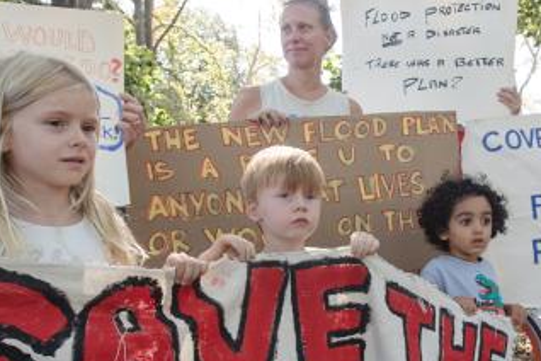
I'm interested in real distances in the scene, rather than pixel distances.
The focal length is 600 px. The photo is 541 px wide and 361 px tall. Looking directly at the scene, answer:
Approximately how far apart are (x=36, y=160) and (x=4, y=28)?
1.04 meters

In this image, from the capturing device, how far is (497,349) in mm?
1931

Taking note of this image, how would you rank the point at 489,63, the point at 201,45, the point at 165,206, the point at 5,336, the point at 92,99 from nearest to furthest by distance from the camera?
1. the point at 5,336
2. the point at 92,99
3. the point at 165,206
4. the point at 489,63
5. the point at 201,45

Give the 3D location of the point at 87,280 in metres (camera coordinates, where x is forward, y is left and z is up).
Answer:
(1.40, 0.41, -0.23)

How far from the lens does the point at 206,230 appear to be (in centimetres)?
248

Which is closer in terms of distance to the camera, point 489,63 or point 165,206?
point 165,206

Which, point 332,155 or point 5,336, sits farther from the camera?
point 332,155

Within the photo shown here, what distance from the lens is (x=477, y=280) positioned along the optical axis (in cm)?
220

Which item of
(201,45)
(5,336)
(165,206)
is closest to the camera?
(5,336)

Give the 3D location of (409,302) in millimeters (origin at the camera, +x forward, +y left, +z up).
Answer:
(1783, -431, -377)

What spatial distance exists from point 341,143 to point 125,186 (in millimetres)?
887

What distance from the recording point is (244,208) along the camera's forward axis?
2483 mm

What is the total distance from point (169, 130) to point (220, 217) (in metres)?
0.41

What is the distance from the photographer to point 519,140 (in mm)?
2643

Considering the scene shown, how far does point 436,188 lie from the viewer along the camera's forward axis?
2.42 metres

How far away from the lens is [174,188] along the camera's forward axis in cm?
250

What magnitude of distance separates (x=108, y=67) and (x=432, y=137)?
4.49ft

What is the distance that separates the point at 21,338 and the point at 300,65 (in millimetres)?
1835

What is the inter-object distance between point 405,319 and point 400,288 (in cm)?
10

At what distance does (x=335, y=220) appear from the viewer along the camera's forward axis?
254cm

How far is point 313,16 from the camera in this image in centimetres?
279

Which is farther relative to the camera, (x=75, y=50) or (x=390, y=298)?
(x=75, y=50)

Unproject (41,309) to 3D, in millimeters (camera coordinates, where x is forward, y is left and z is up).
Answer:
(1359, 492, -287)
